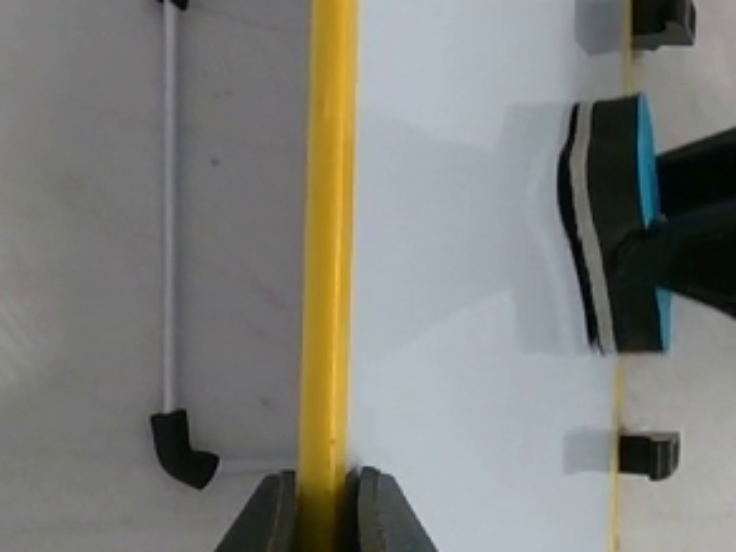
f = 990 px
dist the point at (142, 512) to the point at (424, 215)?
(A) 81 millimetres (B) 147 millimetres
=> B
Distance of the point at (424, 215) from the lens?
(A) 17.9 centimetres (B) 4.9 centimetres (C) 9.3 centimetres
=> A
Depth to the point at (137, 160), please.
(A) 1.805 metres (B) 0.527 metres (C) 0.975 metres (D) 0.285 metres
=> D
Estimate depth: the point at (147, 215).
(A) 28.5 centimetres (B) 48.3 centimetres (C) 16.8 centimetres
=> A
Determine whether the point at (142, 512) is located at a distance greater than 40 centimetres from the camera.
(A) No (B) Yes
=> A
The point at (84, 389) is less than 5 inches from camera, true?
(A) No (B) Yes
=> A
